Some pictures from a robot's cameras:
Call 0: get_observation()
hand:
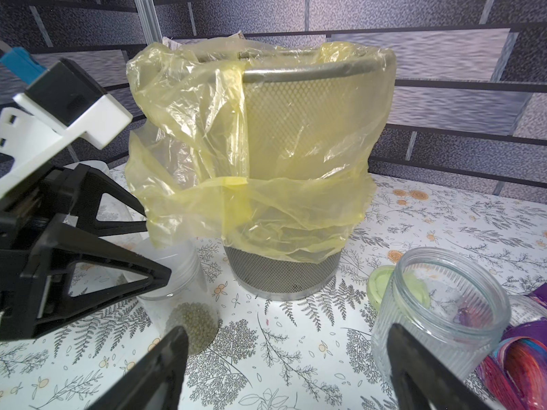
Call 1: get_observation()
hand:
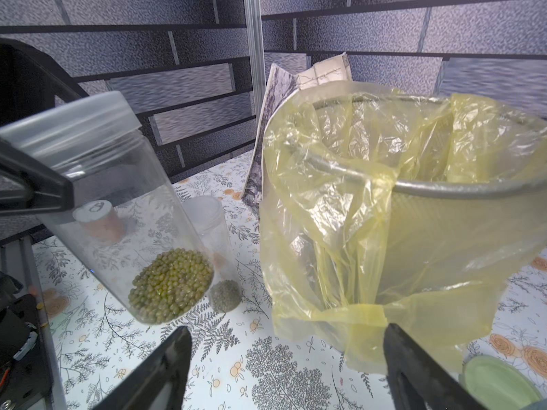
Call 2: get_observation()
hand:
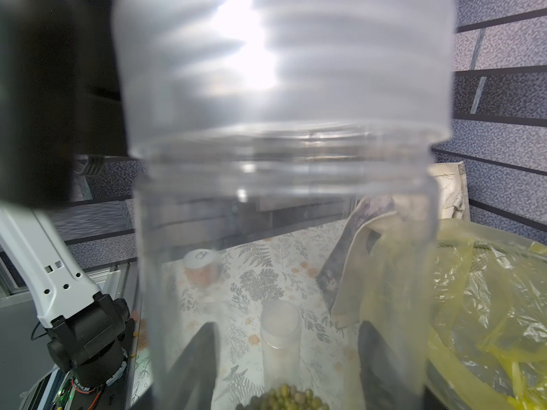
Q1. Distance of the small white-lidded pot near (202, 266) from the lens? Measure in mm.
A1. 114 millimeters.

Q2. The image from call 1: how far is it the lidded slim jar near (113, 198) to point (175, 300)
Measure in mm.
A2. That's roughly 75 millimeters.

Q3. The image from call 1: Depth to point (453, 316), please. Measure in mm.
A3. The camera is 166 millimeters from point (453, 316).

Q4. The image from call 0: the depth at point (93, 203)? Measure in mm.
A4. It's 206 millimeters away.

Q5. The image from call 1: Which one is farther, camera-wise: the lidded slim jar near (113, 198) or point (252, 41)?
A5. The more distant is point (252, 41).

